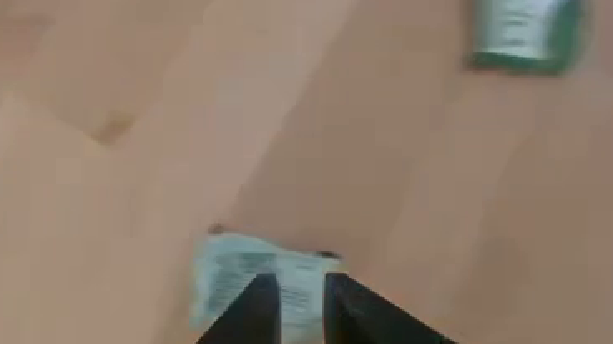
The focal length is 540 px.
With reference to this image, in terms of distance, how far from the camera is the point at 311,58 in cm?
18.7

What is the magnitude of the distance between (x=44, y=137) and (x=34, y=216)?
28 millimetres

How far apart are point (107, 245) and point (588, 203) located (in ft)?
0.51

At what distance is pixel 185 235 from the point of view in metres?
0.17

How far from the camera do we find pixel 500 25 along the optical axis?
0.19 metres

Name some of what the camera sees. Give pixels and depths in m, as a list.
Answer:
- packet (527, 2): 0.187 m

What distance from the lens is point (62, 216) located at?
0.17m

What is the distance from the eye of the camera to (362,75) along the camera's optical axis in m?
0.19

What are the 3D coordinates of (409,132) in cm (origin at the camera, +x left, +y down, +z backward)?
(-3.3, -1.3, -18.3)

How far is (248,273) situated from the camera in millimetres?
172

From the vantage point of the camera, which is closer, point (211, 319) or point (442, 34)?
point (211, 319)

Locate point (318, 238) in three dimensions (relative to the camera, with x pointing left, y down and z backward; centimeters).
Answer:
(-0.3, 2.2, -17.5)

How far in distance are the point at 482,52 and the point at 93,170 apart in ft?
0.45

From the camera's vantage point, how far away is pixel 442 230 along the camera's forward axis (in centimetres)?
17.7

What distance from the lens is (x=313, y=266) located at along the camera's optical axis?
0.17m

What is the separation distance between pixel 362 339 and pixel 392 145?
11.0 cm
